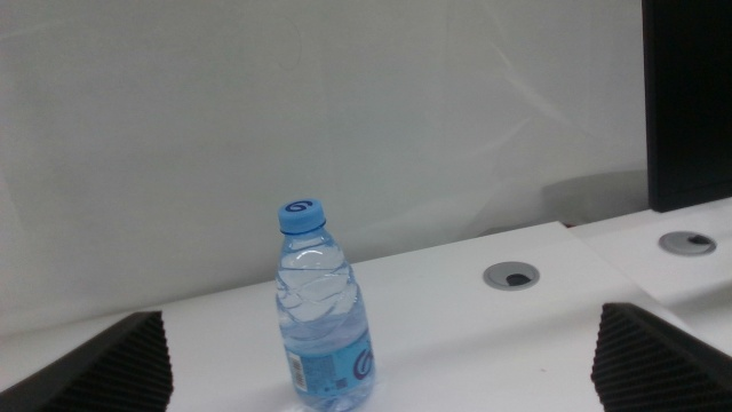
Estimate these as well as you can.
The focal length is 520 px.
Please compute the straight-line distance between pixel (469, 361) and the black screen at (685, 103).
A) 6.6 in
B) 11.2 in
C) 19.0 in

B) 11.2 in

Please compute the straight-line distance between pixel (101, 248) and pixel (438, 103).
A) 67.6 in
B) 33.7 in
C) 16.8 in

C) 16.8 in

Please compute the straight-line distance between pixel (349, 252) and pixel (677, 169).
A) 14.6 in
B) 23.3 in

A) 14.6 in

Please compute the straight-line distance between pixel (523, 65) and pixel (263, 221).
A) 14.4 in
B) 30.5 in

A) 14.4 in

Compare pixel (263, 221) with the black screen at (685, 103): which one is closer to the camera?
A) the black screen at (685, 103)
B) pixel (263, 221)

A) the black screen at (685, 103)

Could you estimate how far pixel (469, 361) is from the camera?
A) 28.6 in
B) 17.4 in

B) 17.4 in

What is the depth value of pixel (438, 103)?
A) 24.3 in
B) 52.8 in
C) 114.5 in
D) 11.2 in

A) 24.3 in

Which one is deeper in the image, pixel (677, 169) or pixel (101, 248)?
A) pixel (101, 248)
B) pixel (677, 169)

A) pixel (101, 248)

